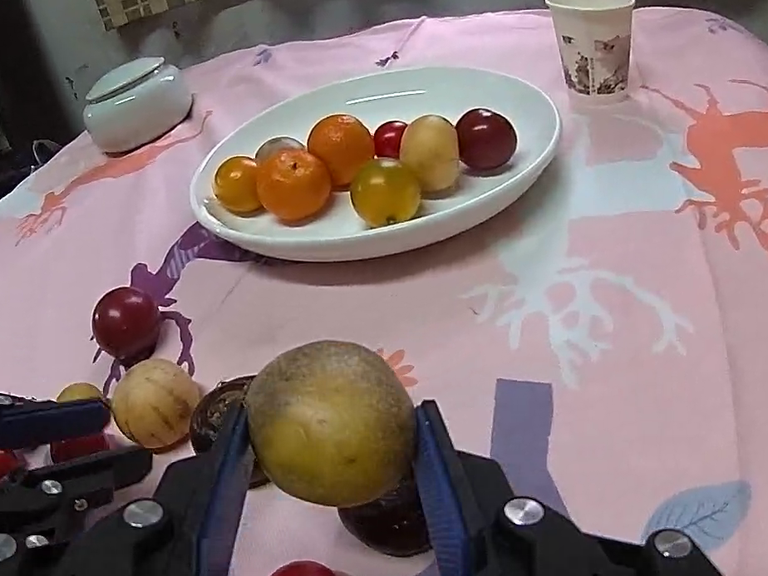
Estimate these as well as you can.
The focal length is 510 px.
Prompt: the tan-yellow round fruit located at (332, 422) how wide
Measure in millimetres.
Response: 37

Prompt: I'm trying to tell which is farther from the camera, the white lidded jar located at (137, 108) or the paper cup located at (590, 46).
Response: white lidded jar

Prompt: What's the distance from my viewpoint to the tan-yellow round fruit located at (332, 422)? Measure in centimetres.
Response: 10.5

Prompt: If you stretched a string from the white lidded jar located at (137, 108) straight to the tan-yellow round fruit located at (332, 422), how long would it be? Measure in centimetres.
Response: 54.1

